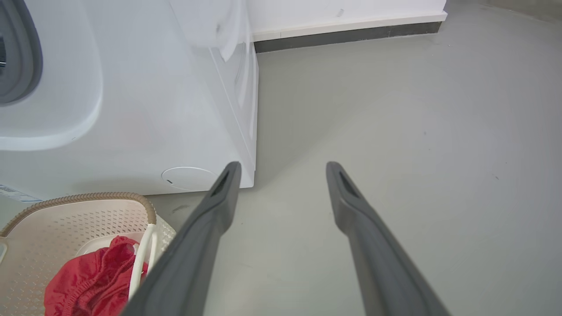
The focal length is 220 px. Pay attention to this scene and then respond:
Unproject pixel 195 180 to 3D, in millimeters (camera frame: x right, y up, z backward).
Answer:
(-166, -50, -435)

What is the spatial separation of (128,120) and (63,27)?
4.49 inches

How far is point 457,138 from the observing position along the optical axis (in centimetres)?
52.6

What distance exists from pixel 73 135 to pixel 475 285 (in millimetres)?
702

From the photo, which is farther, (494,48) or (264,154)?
(494,48)

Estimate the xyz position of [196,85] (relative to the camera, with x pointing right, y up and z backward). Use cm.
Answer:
(-9.2, 7.9, -24.3)

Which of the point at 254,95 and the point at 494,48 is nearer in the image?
the point at 254,95

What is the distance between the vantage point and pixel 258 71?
0.753 m

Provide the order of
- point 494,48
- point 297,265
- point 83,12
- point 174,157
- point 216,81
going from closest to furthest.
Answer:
point 83,12 → point 216,81 → point 174,157 → point 297,265 → point 494,48

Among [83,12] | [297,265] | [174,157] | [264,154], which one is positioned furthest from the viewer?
[264,154]

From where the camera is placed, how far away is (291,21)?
28.87 inches

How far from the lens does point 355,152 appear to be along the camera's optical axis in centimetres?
53.6

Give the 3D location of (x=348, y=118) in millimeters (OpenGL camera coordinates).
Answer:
(193, 104, -598)

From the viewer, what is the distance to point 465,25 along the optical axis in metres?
0.778

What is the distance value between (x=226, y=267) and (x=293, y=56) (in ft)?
2.279

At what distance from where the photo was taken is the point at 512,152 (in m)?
0.487

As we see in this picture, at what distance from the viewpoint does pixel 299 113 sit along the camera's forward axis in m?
0.629

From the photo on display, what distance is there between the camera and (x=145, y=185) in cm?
44.6

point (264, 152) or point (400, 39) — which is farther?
point (400, 39)

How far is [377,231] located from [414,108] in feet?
2.108

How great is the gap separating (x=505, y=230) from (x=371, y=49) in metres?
0.640

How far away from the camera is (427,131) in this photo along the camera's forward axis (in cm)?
54.8

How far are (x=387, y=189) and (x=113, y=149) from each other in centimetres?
52.7
